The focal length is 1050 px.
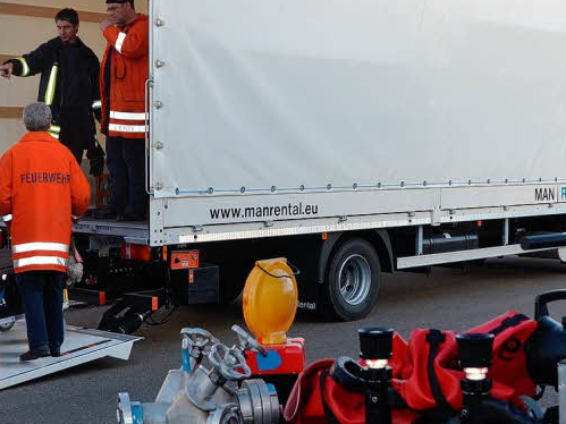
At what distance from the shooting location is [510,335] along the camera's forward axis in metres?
2.59

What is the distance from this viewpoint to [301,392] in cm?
286

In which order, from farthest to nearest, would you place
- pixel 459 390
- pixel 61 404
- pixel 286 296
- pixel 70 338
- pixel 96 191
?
1. pixel 96 191
2. pixel 70 338
3. pixel 61 404
4. pixel 286 296
5. pixel 459 390

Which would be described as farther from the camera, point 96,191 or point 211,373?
point 96,191

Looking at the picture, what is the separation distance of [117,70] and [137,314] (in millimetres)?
2103

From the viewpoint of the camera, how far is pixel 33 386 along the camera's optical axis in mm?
7632

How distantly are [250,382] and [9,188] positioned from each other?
5250mm

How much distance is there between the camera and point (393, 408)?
8.50 ft

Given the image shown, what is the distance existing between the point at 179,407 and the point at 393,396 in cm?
55

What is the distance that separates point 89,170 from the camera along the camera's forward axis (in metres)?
10.5

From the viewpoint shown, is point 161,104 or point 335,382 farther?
point 161,104

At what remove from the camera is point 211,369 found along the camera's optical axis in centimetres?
274

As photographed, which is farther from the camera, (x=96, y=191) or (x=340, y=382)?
(x=96, y=191)

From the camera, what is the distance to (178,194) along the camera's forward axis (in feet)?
27.1

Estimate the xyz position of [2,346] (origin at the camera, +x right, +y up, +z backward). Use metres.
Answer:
(-2.29, -1.10, -8.57)

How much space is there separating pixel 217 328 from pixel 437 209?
8.62ft

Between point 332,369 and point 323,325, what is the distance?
733 cm

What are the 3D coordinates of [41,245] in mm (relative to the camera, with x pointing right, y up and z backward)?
(-1776, -246, -7705)

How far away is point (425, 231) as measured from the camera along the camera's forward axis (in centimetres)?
1112

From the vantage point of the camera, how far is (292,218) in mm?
9284

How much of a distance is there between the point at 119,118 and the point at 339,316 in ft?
9.58

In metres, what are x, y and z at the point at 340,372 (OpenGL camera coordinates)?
(0.15, -0.42, -2.73)

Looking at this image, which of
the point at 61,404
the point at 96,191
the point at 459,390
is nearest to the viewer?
the point at 459,390
